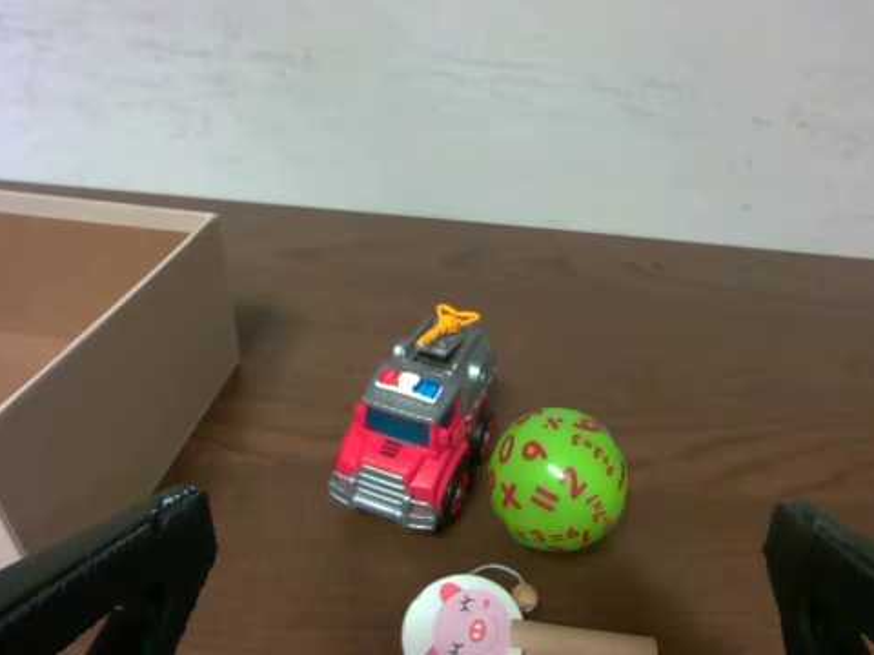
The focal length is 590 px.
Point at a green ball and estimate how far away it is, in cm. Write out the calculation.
Pixel: (556, 461)
Endpoints: (558, 408), (558, 550)
Apparent span = 550 - 408 = 142 px
Actual span ≈ 6.2 cm
Distance = focal length · actual span / apparent span = 590 · 6.2 / 142 = 25.8 cm
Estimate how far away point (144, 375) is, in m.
0.271
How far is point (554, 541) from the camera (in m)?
0.258
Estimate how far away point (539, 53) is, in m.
0.518
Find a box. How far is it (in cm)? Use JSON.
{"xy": [75, 353], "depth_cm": 22.1}
